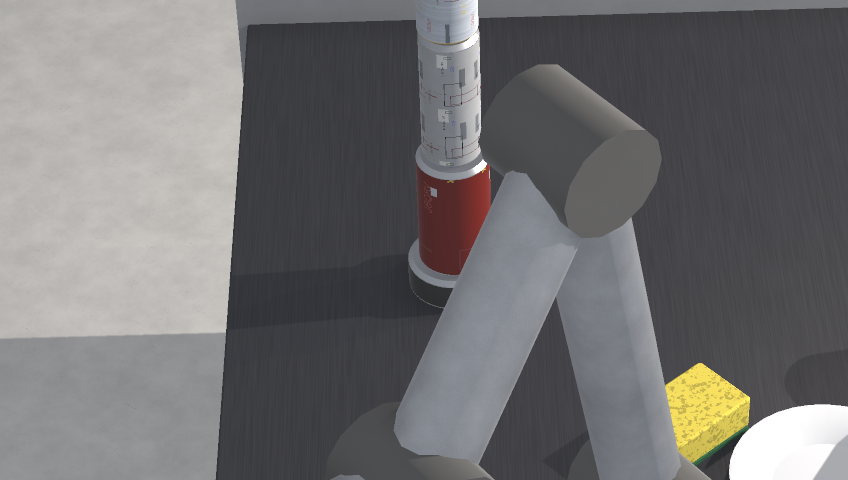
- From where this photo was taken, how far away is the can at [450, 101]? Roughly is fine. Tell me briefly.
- The can at [450, 101] sits about 2.3m away.
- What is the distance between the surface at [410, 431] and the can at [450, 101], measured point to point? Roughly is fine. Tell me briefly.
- Roughly 0.6m.
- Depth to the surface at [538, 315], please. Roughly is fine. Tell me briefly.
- The depth is 1.8m.
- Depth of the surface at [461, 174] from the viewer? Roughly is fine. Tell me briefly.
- Depth: 2.3m.
